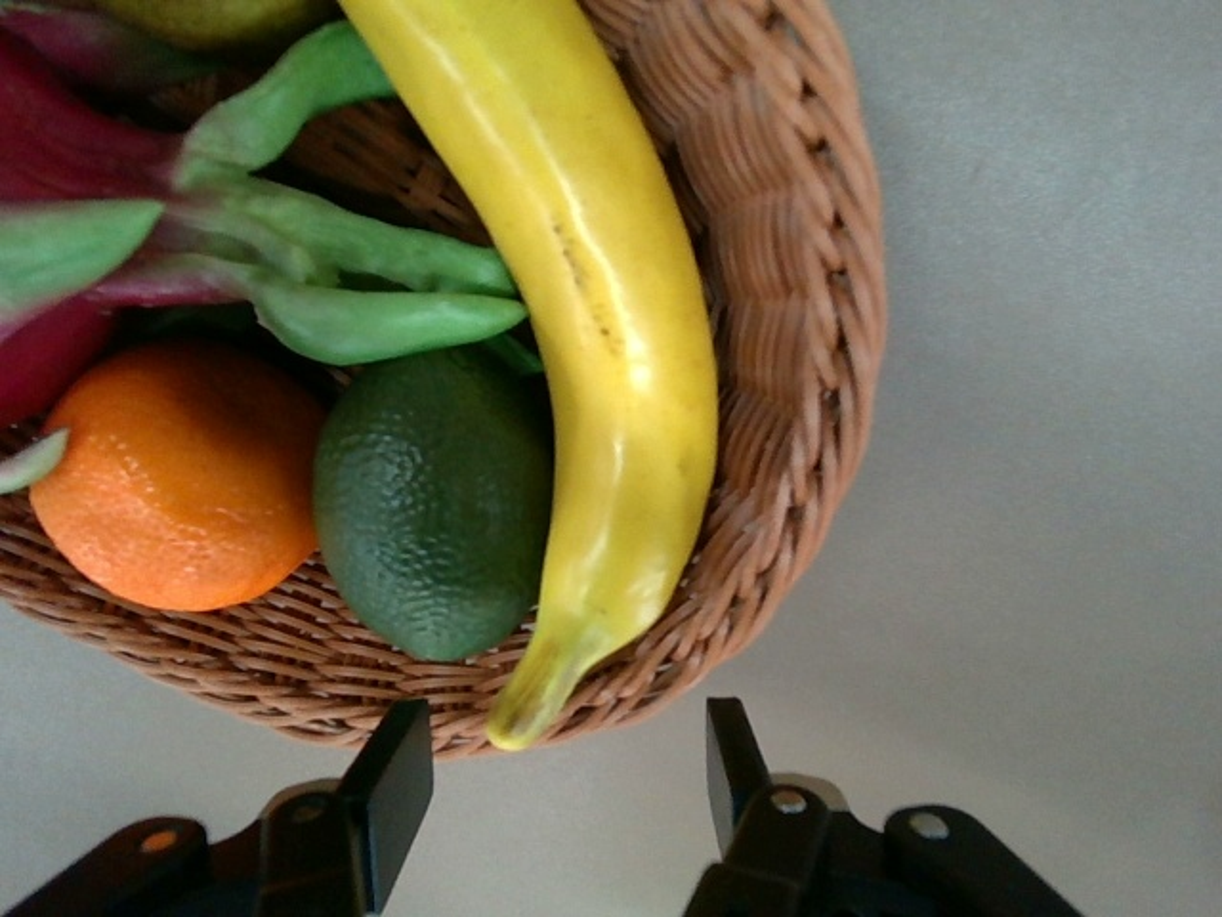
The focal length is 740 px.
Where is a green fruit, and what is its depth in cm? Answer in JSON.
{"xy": [434, 449], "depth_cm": 16.6}
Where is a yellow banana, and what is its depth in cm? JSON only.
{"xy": [516, 94], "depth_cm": 14.2}
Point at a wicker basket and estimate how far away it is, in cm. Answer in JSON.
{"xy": [745, 86], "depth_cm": 13.7}
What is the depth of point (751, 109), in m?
0.138
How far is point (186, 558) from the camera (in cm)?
17.6
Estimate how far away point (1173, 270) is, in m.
0.195
